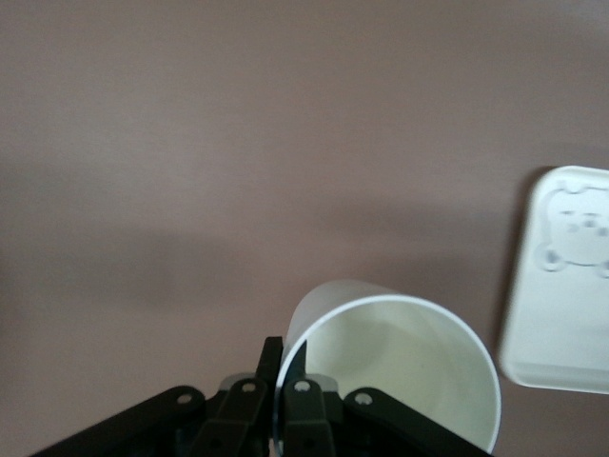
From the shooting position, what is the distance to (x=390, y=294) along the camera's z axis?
0.448 feet

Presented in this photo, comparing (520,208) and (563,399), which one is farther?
(563,399)

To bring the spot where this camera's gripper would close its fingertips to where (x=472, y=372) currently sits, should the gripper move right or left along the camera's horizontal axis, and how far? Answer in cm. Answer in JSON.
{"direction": "right", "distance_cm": 7.6}

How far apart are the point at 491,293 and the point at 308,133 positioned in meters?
0.239

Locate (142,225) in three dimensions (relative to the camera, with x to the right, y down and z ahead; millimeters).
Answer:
(-154, -7, 342)

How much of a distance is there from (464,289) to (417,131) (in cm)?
16.2

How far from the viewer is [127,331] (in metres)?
0.353

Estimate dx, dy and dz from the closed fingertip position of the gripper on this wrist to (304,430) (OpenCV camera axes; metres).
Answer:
(0.009, -0.012, -0.072)

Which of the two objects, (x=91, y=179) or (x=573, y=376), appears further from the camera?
(x=573, y=376)

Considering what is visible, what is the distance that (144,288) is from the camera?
0.349m

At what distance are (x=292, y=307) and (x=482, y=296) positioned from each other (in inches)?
7.48

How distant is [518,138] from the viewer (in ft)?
1.148

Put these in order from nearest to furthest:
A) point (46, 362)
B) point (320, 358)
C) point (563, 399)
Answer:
point (320, 358) → point (46, 362) → point (563, 399)

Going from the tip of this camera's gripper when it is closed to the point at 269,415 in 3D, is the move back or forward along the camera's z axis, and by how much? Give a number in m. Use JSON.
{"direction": "back", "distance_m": 0.039}

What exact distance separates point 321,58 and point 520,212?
0.242 metres

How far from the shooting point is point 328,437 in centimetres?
9.0

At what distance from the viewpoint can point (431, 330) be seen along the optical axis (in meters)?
0.176

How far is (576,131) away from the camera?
0.352 metres

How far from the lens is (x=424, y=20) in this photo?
0.333 m

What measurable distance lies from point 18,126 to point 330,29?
293mm

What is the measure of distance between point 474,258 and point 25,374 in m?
0.451

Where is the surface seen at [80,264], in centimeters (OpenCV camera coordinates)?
(-21.3, 3.0, 34.4)

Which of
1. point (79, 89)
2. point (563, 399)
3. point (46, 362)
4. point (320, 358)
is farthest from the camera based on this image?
point (563, 399)

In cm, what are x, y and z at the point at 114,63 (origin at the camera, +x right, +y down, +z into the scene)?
(-17.1, -15.0, 32.5)

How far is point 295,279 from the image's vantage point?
0.355 m

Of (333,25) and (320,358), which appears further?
(333,25)

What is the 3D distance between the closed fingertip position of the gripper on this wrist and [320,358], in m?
0.052
